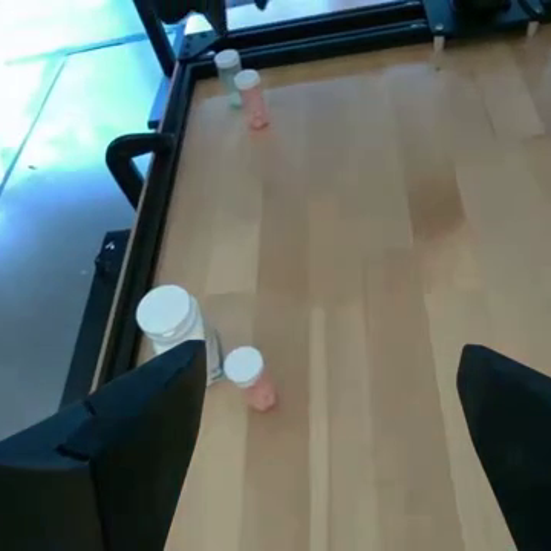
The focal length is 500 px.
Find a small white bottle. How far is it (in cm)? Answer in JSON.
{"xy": [170, 320], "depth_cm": 33.4}
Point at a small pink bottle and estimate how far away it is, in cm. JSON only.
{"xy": [245, 372], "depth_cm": 32.6}
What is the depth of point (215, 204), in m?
0.510
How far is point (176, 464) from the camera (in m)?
0.089
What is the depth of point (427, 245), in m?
0.432
